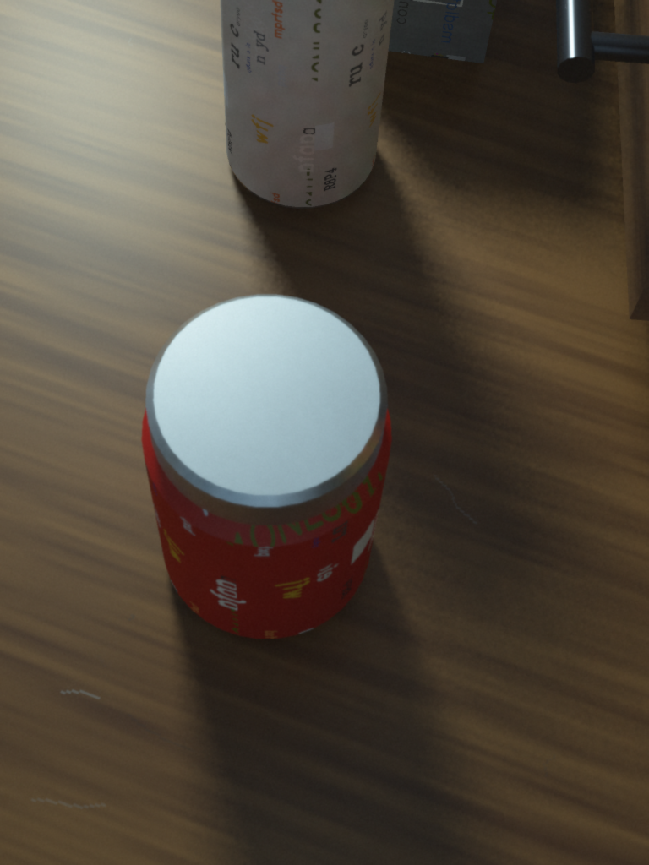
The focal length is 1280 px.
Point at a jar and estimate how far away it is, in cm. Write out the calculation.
Location: (266, 462)
Edges: (146, 466), (386, 466)
Apparent span = 386 - 146 = 240 px
Real span ~ 5.9 cm
Distance = focal length * real span / apparent span = 1280 * 5.9 / 240 = 31.5 cm
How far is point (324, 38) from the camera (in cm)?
37.1
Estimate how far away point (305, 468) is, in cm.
29.4
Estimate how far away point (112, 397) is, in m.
0.411
